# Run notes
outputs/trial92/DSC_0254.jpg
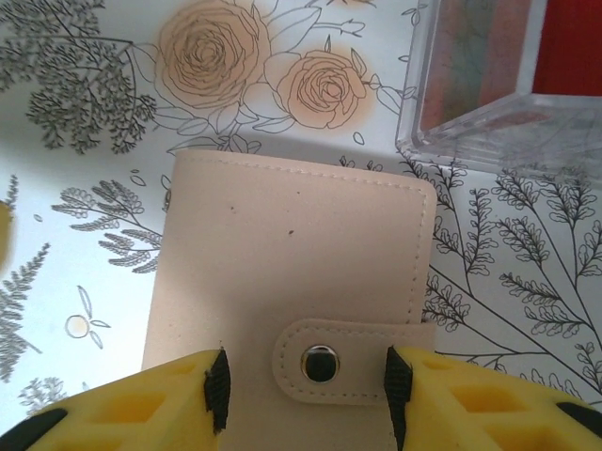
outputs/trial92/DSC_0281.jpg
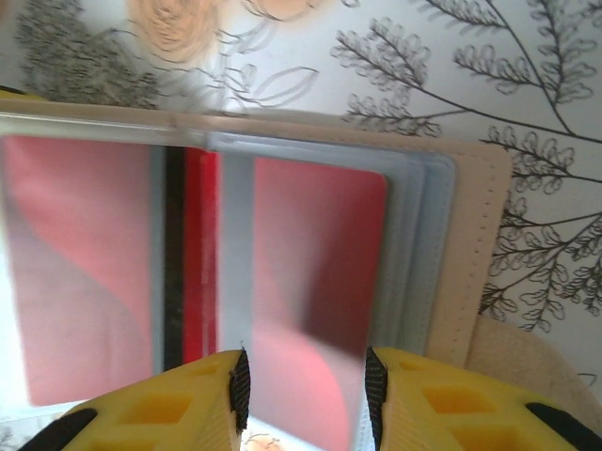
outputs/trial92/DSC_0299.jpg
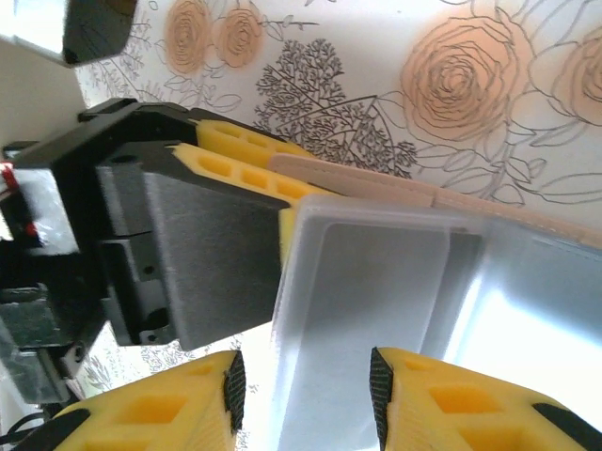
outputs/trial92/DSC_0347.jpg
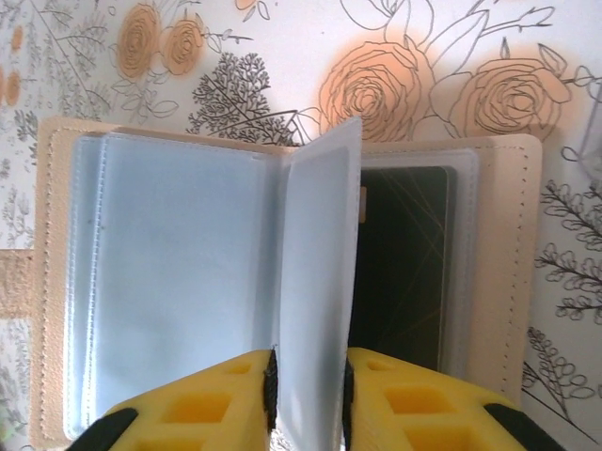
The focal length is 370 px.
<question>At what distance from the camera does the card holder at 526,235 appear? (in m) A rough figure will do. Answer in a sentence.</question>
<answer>The card holder at 526,235 appears at a camera distance of 0.10m.</answer>
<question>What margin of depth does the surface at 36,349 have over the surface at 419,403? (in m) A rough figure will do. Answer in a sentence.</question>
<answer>Relative to the surface at 419,403, the surface at 36,349 is further back by 0.04m.</answer>
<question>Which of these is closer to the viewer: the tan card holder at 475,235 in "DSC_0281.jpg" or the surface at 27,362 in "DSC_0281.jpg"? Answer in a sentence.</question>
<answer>Comparing how far the tan card holder at 475,235 in "DSC_0281.jpg" and the surface at 27,362 in "DSC_0281.jpg" are from the camera, the nearer is the tan card holder at 475,235 in "DSC_0281.jpg".</answer>
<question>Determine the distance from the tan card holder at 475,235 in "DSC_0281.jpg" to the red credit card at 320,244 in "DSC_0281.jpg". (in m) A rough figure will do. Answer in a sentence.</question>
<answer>Measured point to point, the tan card holder at 475,235 in "DSC_0281.jpg" and the red credit card at 320,244 in "DSC_0281.jpg" are 0.04m apart.</answer>
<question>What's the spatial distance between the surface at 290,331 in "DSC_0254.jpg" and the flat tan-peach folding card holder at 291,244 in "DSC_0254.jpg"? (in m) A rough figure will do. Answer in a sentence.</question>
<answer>The straight-line distance between the surface at 290,331 in "DSC_0254.jpg" and the flat tan-peach folding card holder at 291,244 in "DSC_0254.jpg" is 0.02m.</answer>
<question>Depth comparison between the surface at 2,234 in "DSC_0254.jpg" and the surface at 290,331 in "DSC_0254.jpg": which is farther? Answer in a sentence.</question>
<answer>Of the surface at 2,234 in "DSC_0254.jpg" and the surface at 290,331 in "DSC_0254.jpg", the more remote from the camera is the surface at 290,331 in "DSC_0254.jpg".</answer>
